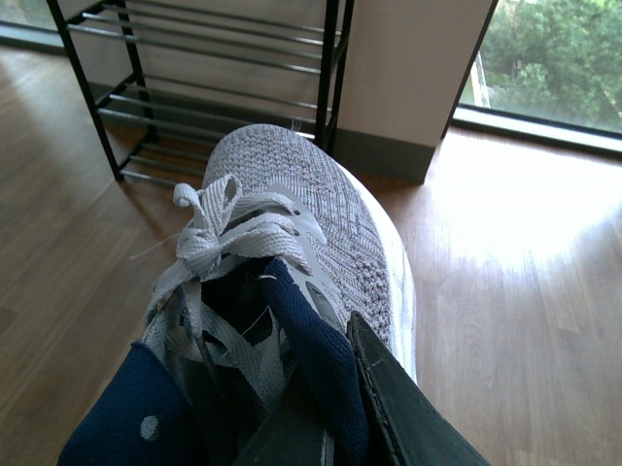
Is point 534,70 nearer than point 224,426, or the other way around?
point 224,426

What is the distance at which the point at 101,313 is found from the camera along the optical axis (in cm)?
68.4

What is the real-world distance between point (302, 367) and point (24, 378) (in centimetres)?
72.2

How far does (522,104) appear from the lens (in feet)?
3.638

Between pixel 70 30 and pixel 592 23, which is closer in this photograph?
pixel 70 30

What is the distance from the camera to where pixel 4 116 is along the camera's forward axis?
108.1 cm

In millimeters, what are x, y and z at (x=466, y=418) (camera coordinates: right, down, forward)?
(241, 282, 596)

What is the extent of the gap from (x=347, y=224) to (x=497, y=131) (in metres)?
1.172

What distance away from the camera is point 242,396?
4.07 inches

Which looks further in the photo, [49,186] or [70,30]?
[49,186]

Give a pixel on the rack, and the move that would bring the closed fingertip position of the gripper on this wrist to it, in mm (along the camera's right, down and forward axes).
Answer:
(327,83), offset (16, -258, 487)

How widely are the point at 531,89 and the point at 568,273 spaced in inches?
22.14

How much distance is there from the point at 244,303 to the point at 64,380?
64.4 centimetres

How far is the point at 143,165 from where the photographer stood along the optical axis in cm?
93.4

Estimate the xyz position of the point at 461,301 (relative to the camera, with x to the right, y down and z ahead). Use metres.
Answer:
(0.290, 0.123, 0.746)

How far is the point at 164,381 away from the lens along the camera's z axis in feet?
0.303

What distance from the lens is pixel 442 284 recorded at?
2.528ft

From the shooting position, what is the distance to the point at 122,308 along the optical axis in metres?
0.693
